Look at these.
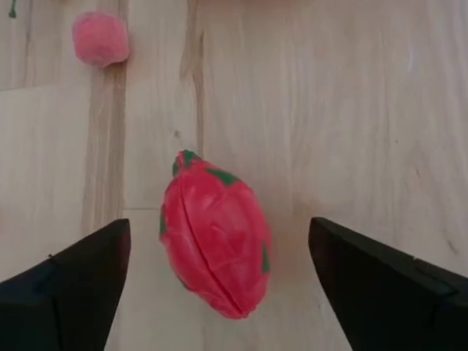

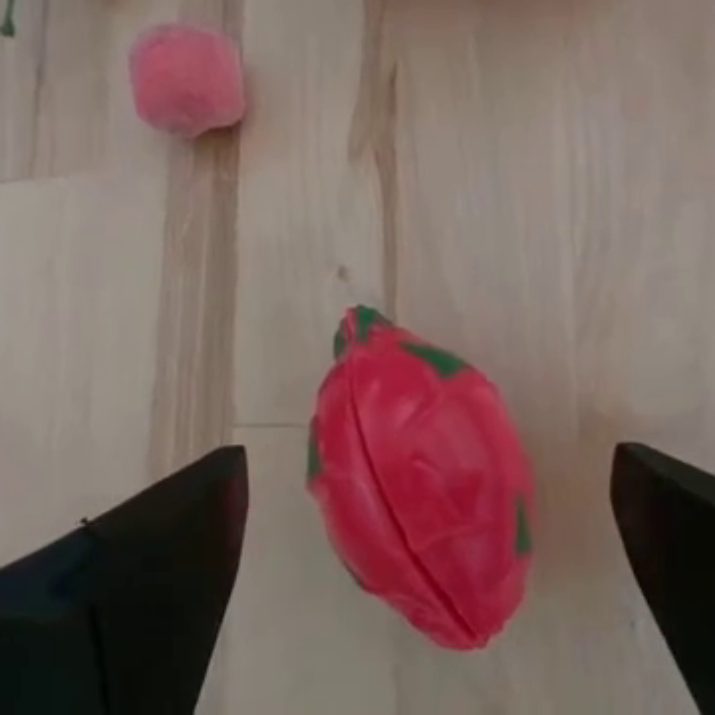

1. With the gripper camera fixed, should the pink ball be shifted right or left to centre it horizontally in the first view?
right
